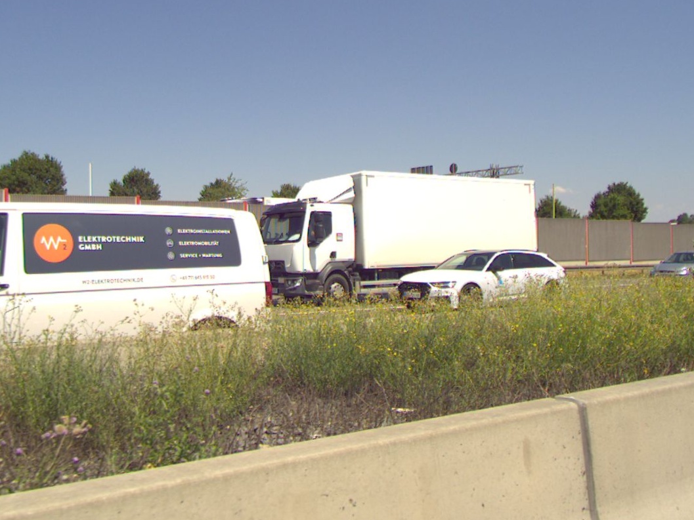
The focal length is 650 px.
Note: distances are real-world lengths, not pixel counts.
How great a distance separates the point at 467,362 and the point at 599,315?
984 mm

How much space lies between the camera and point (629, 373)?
378cm

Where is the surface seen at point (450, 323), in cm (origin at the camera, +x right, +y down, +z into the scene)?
(67, 41, 456)

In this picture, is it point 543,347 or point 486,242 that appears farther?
point 486,242

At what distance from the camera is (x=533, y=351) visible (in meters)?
4.36

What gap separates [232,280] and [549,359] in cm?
379

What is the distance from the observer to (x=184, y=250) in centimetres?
680

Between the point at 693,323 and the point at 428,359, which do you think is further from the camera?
the point at 693,323

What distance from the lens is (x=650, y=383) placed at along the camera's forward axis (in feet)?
10.9

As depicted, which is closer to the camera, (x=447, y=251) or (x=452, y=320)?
(x=452, y=320)

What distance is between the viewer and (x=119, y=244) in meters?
6.25

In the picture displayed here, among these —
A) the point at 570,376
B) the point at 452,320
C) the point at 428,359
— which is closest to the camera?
the point at 570,376

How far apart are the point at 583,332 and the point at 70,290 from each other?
4.41 metres

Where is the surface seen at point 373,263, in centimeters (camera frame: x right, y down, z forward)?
(71, 7, 1917)

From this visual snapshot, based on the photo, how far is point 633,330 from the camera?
4610mm

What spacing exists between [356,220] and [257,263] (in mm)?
10746

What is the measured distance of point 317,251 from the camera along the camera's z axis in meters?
7.93

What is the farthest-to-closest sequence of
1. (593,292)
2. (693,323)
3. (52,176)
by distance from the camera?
(52,176) > (593,292) > (693,323)

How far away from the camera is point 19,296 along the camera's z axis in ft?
18.5

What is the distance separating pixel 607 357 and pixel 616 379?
2.39ft

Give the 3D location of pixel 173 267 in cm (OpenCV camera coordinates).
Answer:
(-184, 9, 663)

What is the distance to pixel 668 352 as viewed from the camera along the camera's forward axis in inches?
190

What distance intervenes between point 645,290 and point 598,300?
43.3 inches
